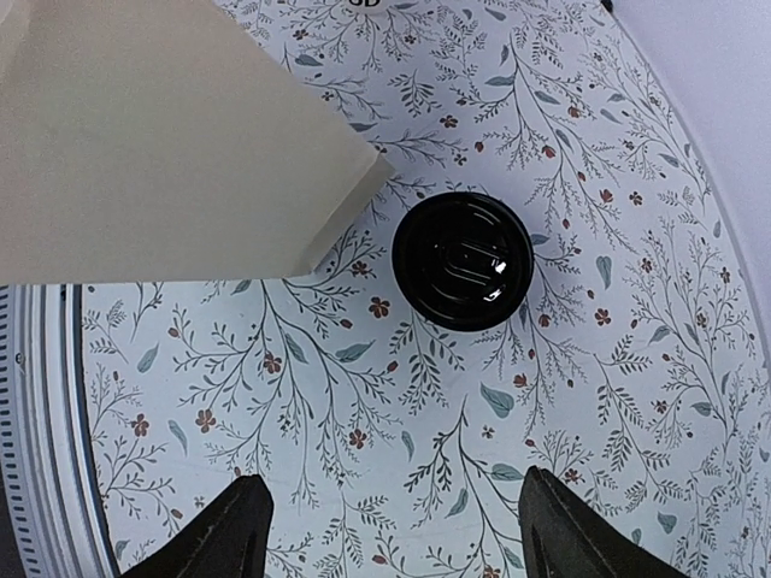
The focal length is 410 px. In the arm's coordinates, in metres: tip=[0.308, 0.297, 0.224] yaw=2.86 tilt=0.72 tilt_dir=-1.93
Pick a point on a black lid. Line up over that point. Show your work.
Black lid: at (461, 253)
Where the gripper would land: (373, 432)
Error right in the picture ≈ 0.057 m
Error up in the picture ≈ 0.116 m
Picture right, in the arm's axes = (cos(yaw), sin(yaw)) = (cos(2.86), sin(2.86)) = (-0.961, 0.278)
Picture up, in the arm's axes = (-sin(yaw), cos(yaw)) = (-0.278, -0.961)
Move = error right × picture right + error up × picture up = 0.057 × (-0.961, 0.278) + 0.116 × (-0.278, -0.961) = (-0.087, -0.096) m
Goal = tip + move = (0.308, 0.297) + (-0.087, -0.096) = (0.221, 0.201) m
Distance to move = √((-0.087)² + (-0.096)²) = 0.130 m
Lined up to begin with (within 0.02 m)? 0.130 ≥ 0.02, so no
